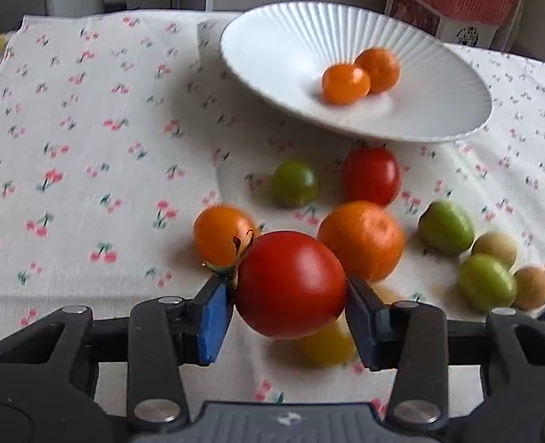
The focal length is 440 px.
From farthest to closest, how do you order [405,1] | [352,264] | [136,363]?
[405,1] > [352,264] > [136,363]

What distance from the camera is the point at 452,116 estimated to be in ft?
0.959

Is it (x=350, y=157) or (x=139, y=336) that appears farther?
(x=350, y=157)

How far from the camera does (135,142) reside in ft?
0.890

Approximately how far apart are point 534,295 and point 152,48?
0.348 m

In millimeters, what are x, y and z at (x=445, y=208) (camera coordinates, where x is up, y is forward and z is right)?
(6, 233, 96)

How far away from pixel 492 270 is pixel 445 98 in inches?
6.42

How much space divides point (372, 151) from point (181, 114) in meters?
0.135

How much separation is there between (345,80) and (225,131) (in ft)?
0.315

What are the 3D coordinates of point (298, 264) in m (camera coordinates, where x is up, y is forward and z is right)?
(-0.013, 0.132, 0.008)

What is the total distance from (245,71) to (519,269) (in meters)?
0.210

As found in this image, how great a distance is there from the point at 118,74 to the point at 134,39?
0.199 feet

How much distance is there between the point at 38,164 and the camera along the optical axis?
0.245 meters

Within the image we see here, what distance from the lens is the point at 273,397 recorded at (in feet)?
0.575

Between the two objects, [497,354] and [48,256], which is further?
[48,256]

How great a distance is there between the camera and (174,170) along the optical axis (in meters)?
0.260

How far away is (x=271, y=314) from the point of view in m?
0.132

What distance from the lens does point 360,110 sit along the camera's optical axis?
31.9 cm

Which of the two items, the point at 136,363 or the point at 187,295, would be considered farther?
the point at 187,295

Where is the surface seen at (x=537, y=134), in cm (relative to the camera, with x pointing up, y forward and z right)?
(7.8, 36.2, 25.3)

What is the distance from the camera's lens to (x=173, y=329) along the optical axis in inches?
4.02

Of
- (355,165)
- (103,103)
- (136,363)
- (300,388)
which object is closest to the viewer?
(136,363)

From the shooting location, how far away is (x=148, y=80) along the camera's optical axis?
1.057 ft
